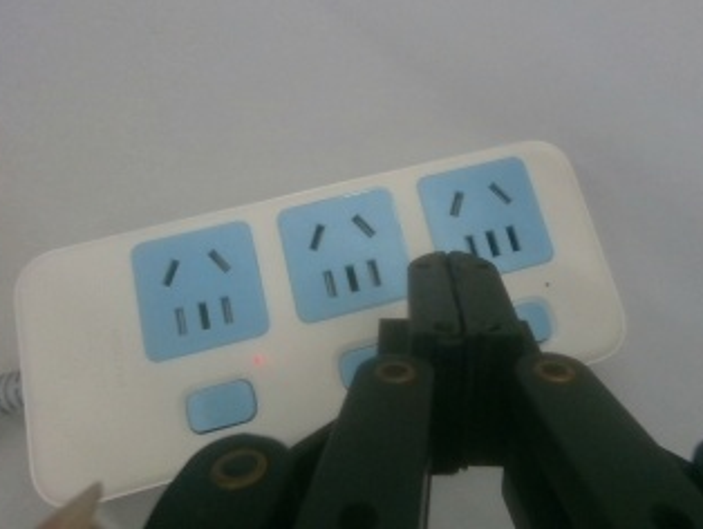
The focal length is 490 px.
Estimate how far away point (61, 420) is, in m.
0.126
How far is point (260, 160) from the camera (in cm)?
17.5
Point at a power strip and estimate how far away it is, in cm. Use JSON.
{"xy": [198, 321], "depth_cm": 13.3}
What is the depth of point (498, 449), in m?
0.080
